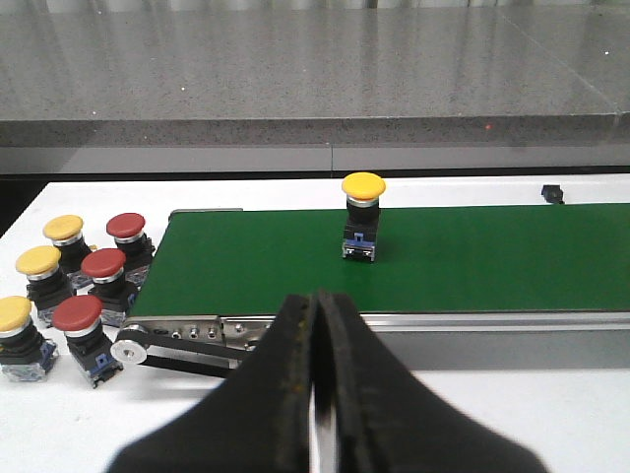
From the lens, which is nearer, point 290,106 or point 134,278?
point 134,278

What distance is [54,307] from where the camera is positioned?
47.2cm

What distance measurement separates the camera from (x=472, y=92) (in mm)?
701

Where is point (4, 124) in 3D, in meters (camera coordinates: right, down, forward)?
(-0.426, -0.123, 0.666)

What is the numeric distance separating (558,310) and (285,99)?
1.529 feet

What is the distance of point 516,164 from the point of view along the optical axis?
691 mm

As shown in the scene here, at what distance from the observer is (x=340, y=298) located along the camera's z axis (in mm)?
114

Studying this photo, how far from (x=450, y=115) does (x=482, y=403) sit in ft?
1.235

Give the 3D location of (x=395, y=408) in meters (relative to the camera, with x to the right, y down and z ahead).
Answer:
(0.011, 0.027, 0.069)

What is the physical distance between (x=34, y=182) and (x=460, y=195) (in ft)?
2.030

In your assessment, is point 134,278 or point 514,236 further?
point 134,278

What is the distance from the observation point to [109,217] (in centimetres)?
63.8

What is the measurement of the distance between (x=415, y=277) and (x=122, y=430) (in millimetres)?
273

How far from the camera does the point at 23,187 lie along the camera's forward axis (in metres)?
0.728

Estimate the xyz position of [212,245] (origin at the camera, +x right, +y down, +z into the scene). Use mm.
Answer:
(-101, 31, 472)

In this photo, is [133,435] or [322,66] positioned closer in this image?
[133,435]

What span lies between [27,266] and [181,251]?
0.449 feet

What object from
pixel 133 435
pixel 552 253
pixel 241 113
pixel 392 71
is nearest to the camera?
pixel 133 435

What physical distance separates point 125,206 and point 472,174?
49.1cm

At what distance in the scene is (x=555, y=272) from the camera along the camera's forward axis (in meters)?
0.424

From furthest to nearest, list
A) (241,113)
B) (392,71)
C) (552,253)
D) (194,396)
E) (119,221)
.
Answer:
(392,71)
(241,113)
(119,221)
(552,253)
(194,396)

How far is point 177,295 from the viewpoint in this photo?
1.368 feet

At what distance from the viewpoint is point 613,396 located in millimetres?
404
